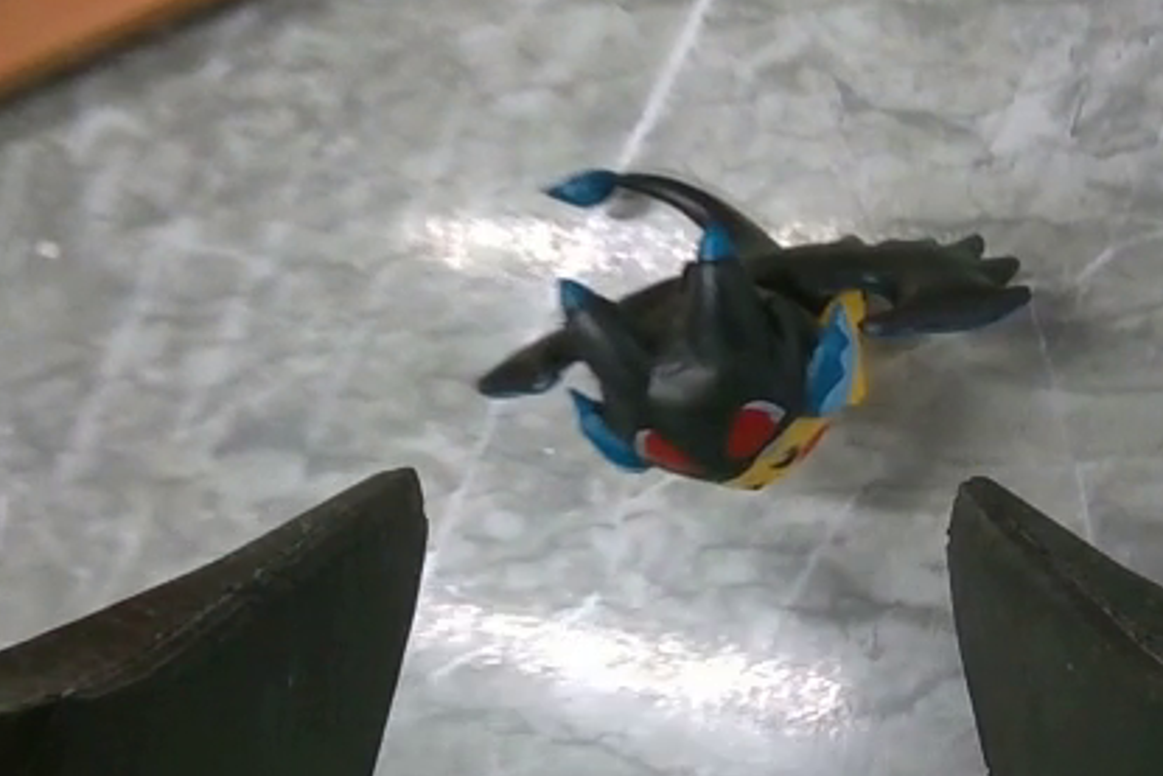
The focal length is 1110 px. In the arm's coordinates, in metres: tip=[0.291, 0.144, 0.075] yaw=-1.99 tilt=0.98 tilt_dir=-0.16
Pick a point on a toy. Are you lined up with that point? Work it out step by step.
Toy: at (730, 365)
Where the gripper would land if it went straight down: (766, 489)
Error right in the image ~ 0.001 m
Error up in the image ~ 0.020 m
Image right, in the arm's axes = (cos(yaw), sin(yaw)) = (cos(-1.99), sin(-1.99)) = (-0.407, -0.913)
Image up, in the arm's axes = (-sin(yaw), cos(yaw)) = (0.913, -0.407)
Move = error right * image right + error up * image up = 0.001 * (-0.407, -0.913) + 0.020 * (0.913, -0.407) = (0.018, -0.009) m
Goal = tip + move = (0.291, 0.144) + (0.018, -0.009) = (0.309, 0.135) m
Distance to move = sqrt(0.018**2 + (-0.009)**2) = 0.02012 m
Lined up (within 0.02 m)? 0.02012 >= 0.02, so no
